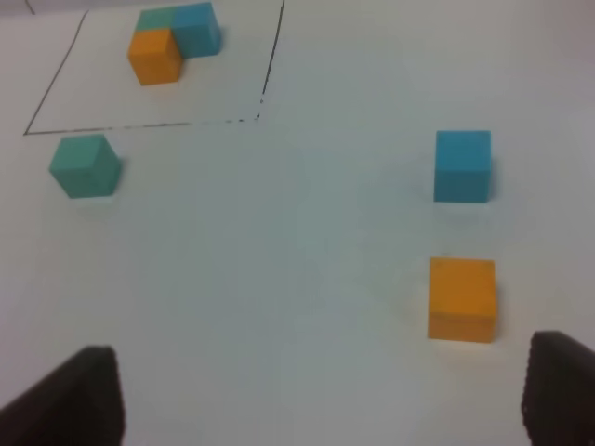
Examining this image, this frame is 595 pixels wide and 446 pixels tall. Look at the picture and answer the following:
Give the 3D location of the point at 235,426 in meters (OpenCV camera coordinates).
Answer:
(-0.040, 0.128, 0.360)

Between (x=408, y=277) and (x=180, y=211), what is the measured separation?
199mm

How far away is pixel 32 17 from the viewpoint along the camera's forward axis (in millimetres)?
718

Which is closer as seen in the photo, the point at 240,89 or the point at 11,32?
the point at 240,89

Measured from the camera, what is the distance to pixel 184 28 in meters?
0.578

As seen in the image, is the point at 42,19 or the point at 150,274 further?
the point at 42,19

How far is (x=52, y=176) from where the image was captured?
20.95 inches

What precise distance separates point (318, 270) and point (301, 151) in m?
0.128

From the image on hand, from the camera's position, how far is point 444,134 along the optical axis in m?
0.436

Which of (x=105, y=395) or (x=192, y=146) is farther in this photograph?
(x=192, y=146)

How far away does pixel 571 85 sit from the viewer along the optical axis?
50.4cm

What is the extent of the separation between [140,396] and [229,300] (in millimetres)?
88

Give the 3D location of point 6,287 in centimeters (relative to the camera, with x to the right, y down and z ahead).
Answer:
(-23.3, 5.1, 45.6)

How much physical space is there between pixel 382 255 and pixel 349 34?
11.14 inches

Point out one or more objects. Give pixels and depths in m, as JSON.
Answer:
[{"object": "teal cube", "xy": [85, 166], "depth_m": 0.474}, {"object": "blue cube", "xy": [462, 166], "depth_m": 0.415}, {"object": "framed template", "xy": [189, 119], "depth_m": 0.552}, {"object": "orange cube", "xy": [462, 299], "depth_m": 0.353}]

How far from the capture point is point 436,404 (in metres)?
0.350

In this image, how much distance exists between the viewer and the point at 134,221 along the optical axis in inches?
18.92

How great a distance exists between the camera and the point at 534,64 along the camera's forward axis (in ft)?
1.731
